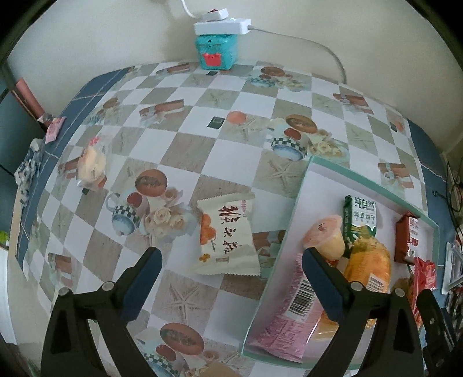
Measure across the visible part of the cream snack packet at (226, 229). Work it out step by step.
True size ≈ 8.2 cm
Endpoints: (226, 194), (226, 273)
Apparent size = 273 - 194 = 79 px
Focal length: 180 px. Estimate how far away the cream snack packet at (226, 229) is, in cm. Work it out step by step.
Depth = focal length × true size / apparent size = 180 × 8.2 / 79 = 18.7 cm
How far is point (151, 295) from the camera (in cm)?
16.9
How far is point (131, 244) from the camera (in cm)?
19.2
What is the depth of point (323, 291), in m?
0.075
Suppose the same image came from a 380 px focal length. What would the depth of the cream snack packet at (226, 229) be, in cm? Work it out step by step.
Depth = focal length × true size / apparent size = 380 × 8.2 / 79 = 39.4 cm
